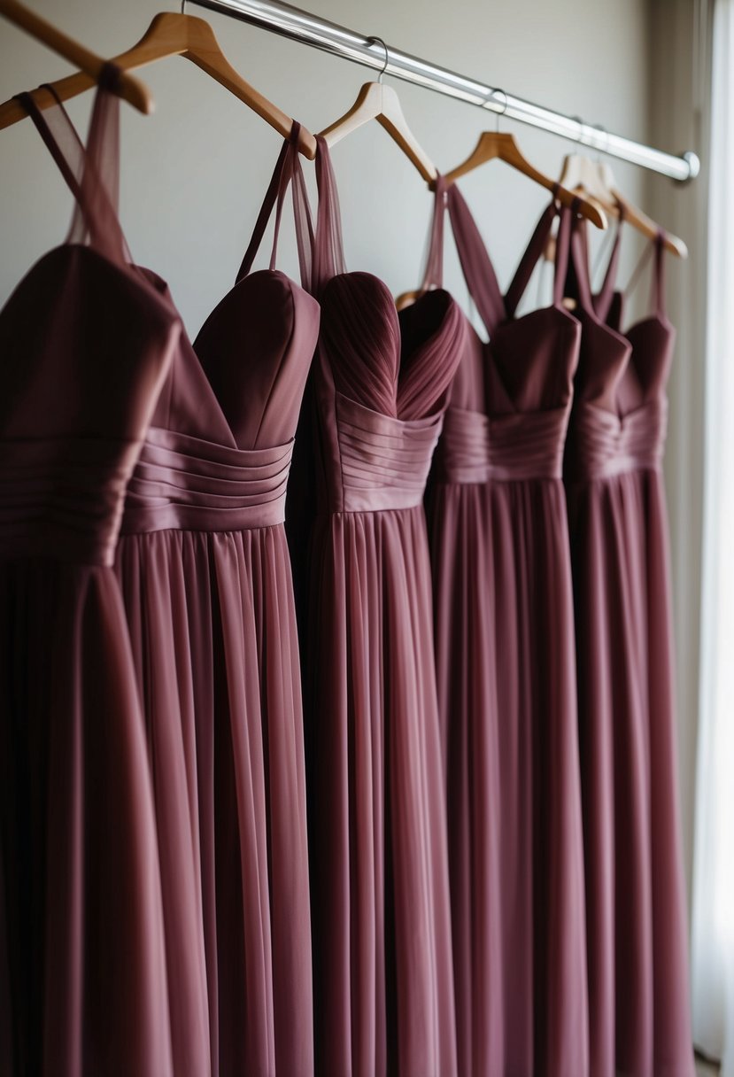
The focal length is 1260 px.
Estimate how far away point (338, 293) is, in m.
1.80
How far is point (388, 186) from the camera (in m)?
2.27
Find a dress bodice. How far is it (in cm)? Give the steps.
Location: (375, 375)
Edge pixels: (320, 139), (392, 507)
Size in the image = √((392 − 320)² + (507 − 139)²) = 375 px
Physical size ≈ 54.6 cm
Depth = focal length × physical size / size in the image = 1260 × 54.6 / 375 = 183.5 cm
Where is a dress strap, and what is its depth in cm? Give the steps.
Location: (88, 165)
Edge pixels: (50, 88), (106, 258)
Size in the image = √((106 − 50)² + (258 − 88)²) = 179 px
Physical size ≈ 21.9 cm
Depth = focal length × physical size / size in the image = 1260 × 21.9 / 179 = 154.2 cm
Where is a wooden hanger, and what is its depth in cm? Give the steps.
Location: (523, 166)
Edge pixels: (475, 146), (605, 215)
Size in the image = √((605 − 475)² + (215 − 146)²) = 147 px
Physical size ≈ 24.5 cm
Depth = focal length × physical size / size in the image = 1260 × 24.5 / 147 = 210.0 cm
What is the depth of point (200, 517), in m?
1.68
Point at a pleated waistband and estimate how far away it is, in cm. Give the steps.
Location: (205, 486)
Edge pixels: (128, 488), (285, 484)
Size in the image = √((285 − 128)² + (488 − 484)²) = 157 px
Physical size ≈ 20.7 cm
Depth = focal length × physical size / size in the image = 1260 × 20.7 / 157 = 166.1 cm
